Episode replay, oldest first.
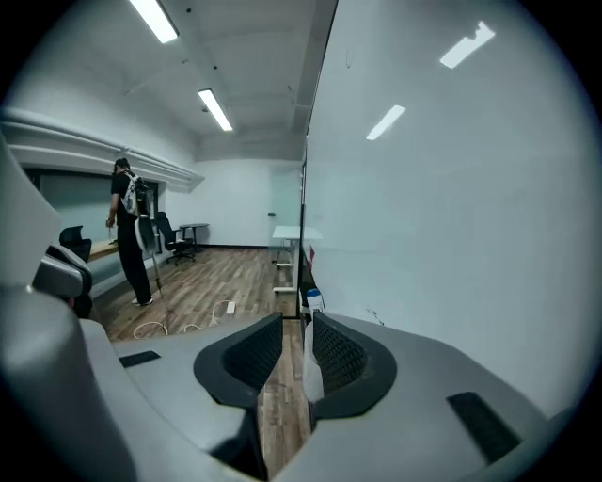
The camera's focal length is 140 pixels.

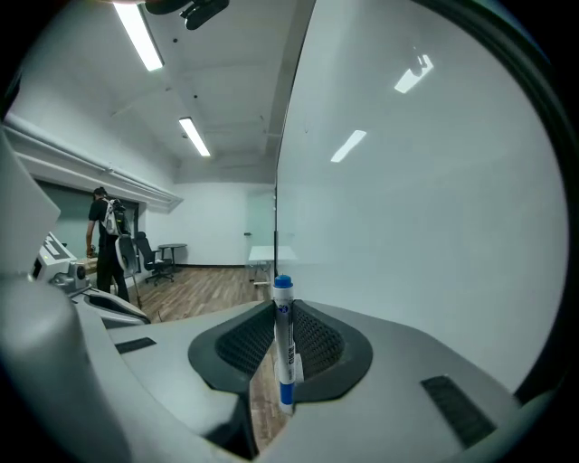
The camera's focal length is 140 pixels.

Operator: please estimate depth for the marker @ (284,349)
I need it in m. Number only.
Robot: 0.10
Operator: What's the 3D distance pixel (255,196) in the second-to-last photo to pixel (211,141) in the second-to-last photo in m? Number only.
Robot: 2.18
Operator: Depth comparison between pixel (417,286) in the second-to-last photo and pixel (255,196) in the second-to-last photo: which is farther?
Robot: pixel (255,196) in the second-to-last photo
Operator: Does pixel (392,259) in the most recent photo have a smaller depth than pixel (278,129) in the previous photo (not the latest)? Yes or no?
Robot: Yes.
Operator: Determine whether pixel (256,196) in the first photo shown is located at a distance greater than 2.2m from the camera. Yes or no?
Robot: Yes.
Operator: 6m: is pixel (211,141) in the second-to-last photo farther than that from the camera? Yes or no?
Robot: No.
